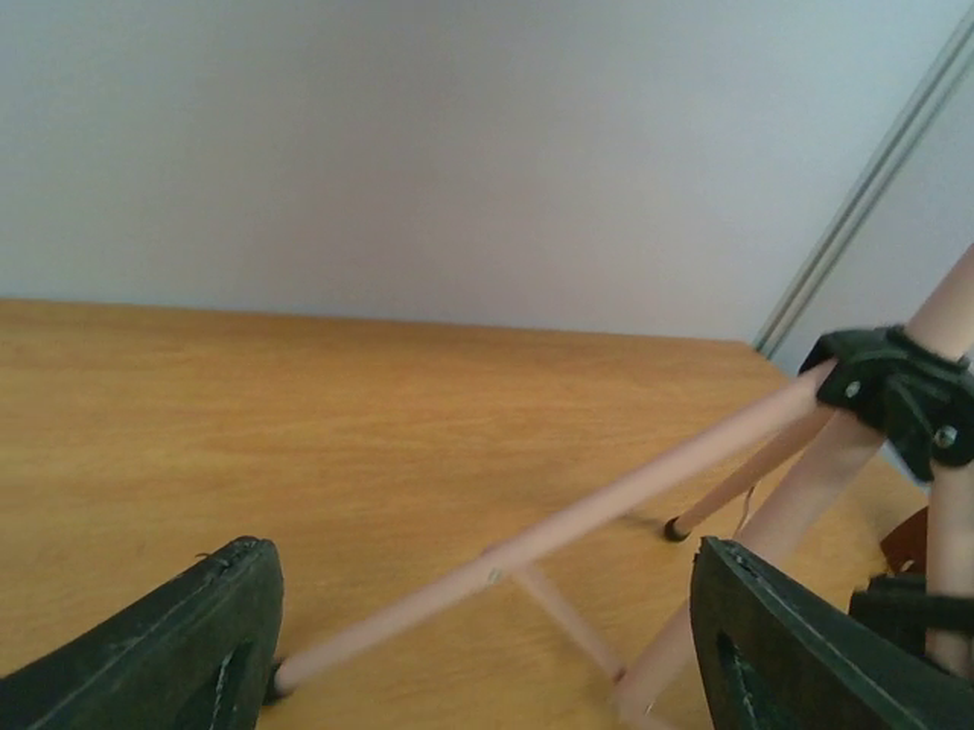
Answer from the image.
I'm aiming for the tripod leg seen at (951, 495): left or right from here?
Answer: right
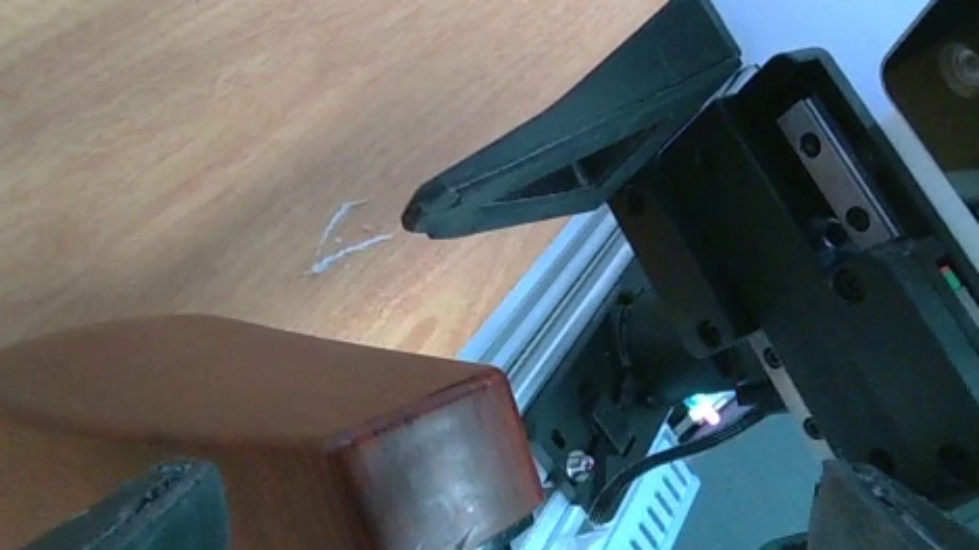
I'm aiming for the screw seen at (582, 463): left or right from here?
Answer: right
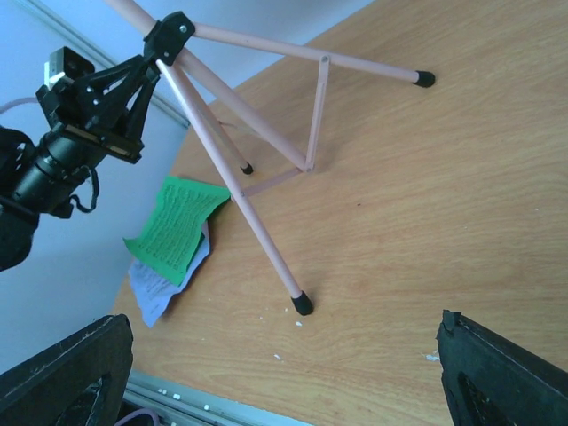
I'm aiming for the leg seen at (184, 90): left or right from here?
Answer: left
